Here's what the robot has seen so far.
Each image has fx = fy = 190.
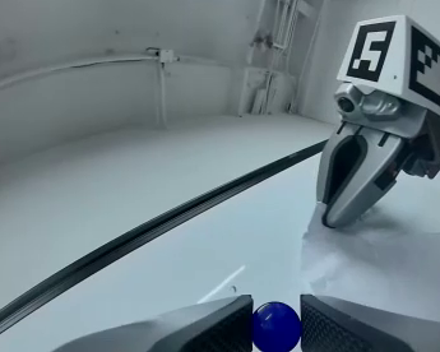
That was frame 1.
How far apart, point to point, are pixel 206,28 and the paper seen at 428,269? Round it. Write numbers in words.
one hundred ninety-two centimetres
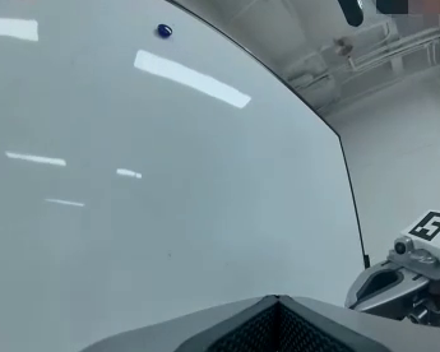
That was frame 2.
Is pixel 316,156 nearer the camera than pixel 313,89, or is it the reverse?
pixel 316,156
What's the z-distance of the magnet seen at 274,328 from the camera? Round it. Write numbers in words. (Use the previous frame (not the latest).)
nine centimetres
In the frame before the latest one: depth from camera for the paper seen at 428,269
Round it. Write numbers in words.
eleven centimetres
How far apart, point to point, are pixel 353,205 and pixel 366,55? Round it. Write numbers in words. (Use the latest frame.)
one hundred ninety-eight centimetres
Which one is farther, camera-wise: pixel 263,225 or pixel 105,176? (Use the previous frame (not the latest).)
pixel 105,176
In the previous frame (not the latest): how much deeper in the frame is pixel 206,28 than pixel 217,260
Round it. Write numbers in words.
one hundred thirty-two centimetres
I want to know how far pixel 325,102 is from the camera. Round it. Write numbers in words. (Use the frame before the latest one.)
two hundred four centimetres
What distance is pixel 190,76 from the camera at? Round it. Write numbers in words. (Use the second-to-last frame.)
one hundred fifty-one centimetres
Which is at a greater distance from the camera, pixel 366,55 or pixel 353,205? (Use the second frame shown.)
pixel 366,55
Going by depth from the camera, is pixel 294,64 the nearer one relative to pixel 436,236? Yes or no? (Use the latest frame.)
no
